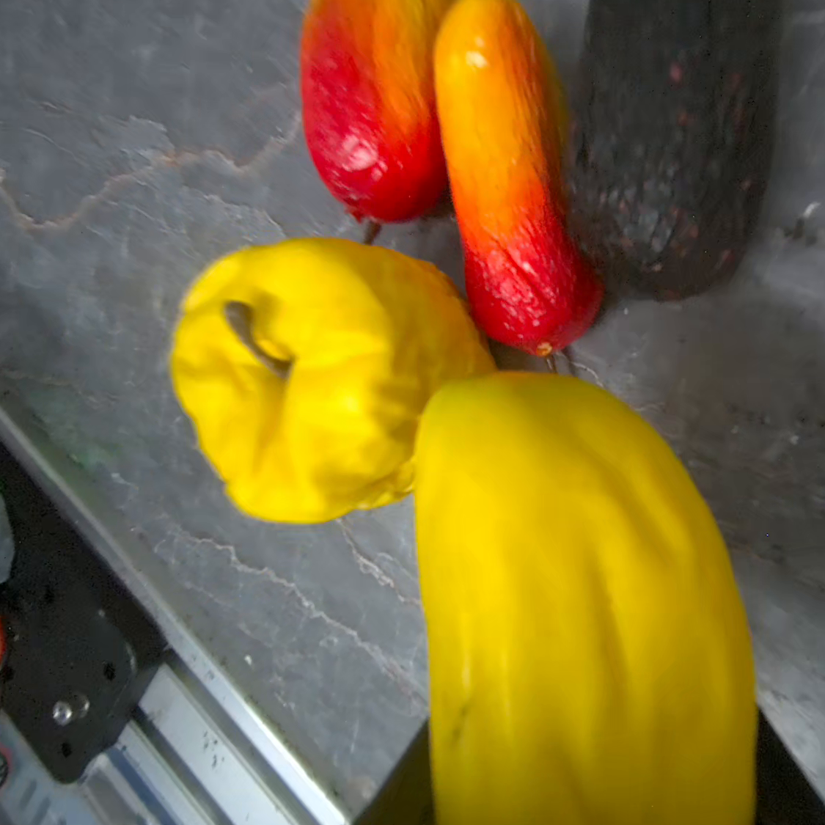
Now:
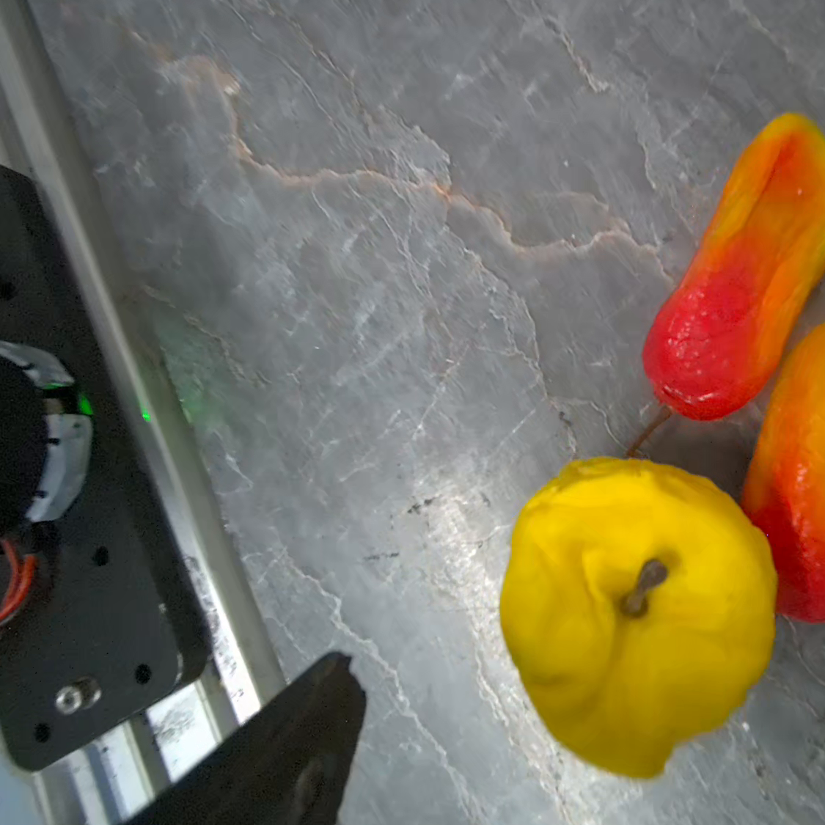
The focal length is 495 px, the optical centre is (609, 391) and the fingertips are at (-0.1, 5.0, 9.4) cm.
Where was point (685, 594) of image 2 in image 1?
[296, 324]
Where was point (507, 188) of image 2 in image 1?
[215, 121]
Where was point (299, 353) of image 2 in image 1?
[127, 361]
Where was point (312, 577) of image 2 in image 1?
[206, 539]
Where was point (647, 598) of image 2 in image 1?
[270, 347]
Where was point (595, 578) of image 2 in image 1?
[232, 355]
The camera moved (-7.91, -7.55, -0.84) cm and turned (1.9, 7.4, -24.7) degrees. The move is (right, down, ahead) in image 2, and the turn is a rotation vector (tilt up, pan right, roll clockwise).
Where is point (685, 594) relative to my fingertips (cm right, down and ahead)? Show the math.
Match in image 1: (296, 324)
Lens distortion: small
Without the rotation = (296, 324) rotated by (-1.9, -7.4, 24.7) degrees = (264, 186)
Disparity in x = 264 - 685 = -421 px
Pixels from centre = 264 - 609 = -345 px
Depth = (focal length * move right - pixels from centre * move ahead) / disparity = (495 * (-7.91) - (-345) * (-0.84)) / (-421) = (-3915.45 - 289.8) / (-421) = -4205.25 / (-421) = 10.0 cm
Right of the camera: about 1.5 cm
Down from the camera: about 3.8 cm
From the fingertips = (right, down, depth) - fingertips = (1.5, 3.8, 10.0) - (-0.1, 5.0, 9.4) = (1.6, -1.2, 0.6) cm
Between the fingers? maybe
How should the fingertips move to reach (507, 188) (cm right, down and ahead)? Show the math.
Match in image 1: (215, 121)
Lens distortion: small
Without the rotation = (215, 121) rotated by (-1.9, -7.4, 24.7) degrees = (278, -48)
Disparity in y = -48 - 188 = -236 px
Pixels from centre = -48 - 391 = -439 px
Depth = (focal length * move down - pixels from centre * move ahead) / disparity = (495 * (-7.55) - (-439) * (-0.84)) / (-236) = (-3737.25 - 368.76) / (-236) = -4106.01 / (-236) = 17.4 cm
Right of the camera: about -3.6 cm
Down from the camera: about -6.7 cm
From the fingertips = (right, down, depth) - fingertips = (-3.6, -6.7, 17.4) - (-0.1, 5.0, 9.4) = (-3.5, -11.7, 8.0) cm
Between the fingers? no
